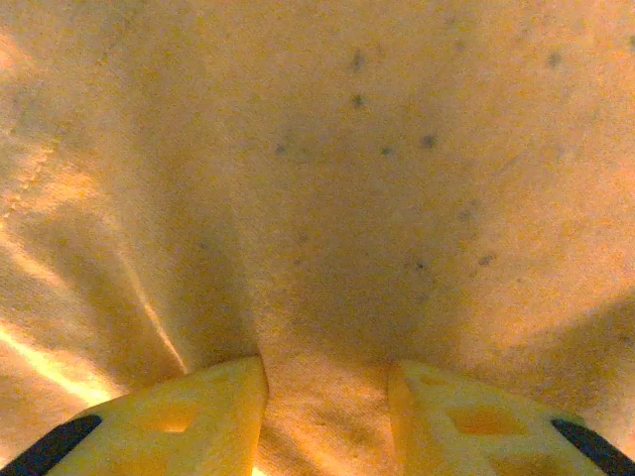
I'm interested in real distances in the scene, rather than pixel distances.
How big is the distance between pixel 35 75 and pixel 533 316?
0.378 ft

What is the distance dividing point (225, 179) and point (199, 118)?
0.013 metres

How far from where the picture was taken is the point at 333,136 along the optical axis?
77 millimetres

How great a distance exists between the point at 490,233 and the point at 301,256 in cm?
4.1

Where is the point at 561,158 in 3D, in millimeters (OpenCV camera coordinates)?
(50, -16, 78)

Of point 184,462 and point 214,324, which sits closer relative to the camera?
point 184,462

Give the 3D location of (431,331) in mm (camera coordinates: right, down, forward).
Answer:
(26, 22, 88)

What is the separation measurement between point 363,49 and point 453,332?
0.209 feet

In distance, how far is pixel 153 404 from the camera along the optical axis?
69mm

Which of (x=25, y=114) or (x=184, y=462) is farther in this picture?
(x=25, y=114)

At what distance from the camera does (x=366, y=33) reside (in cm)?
7.1

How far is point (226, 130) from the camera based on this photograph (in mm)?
77

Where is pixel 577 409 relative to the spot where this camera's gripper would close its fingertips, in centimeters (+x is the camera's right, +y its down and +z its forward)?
(6.6, 1.0, 0.5)

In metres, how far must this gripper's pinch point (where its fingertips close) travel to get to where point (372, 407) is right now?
0.014

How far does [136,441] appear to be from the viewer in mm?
58

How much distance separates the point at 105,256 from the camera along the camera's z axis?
0.269ft

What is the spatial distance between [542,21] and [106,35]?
8.2 centimetres

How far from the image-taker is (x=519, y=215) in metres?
0.081

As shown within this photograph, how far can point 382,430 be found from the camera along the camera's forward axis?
0.096 metres

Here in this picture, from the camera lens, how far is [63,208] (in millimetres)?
79

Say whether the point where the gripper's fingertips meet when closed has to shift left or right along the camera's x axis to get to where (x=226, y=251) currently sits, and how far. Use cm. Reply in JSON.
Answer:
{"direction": "left", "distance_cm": 2.1}

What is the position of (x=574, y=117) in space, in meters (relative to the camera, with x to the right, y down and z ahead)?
(0.051, -0.024, 0.076)
